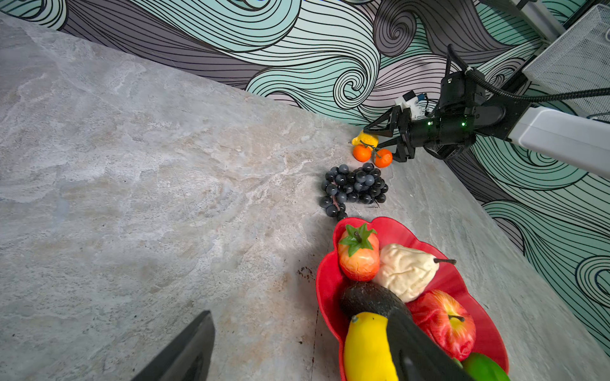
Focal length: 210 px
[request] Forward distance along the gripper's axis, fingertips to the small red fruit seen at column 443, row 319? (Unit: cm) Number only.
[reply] 8.7
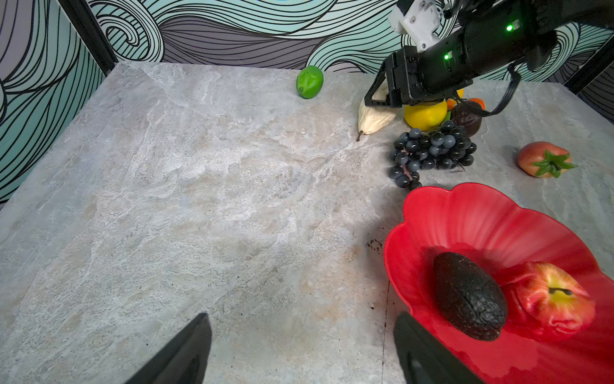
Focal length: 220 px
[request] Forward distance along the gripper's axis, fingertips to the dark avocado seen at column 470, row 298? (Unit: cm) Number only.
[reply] 7.9
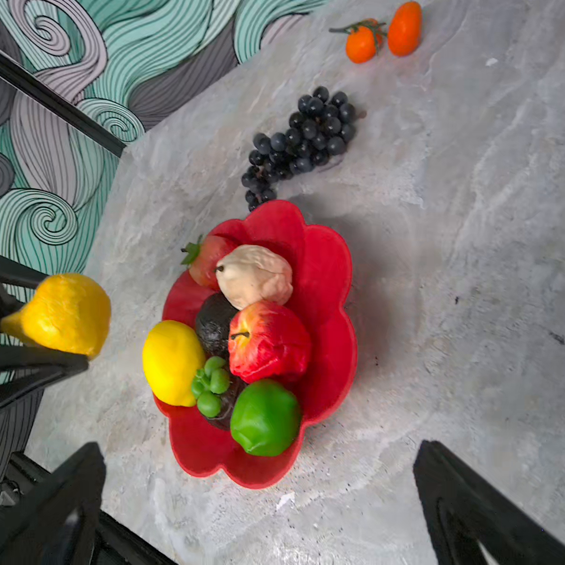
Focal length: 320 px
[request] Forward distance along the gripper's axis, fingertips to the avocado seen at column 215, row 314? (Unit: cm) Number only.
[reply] 21.3
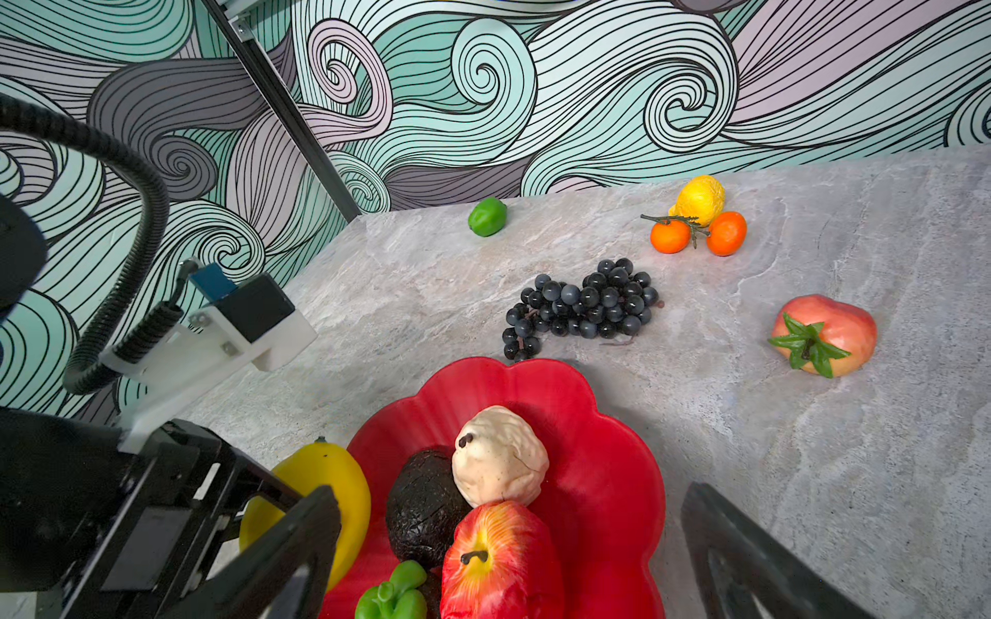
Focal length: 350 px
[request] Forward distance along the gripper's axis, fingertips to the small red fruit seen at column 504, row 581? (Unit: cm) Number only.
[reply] 4.1
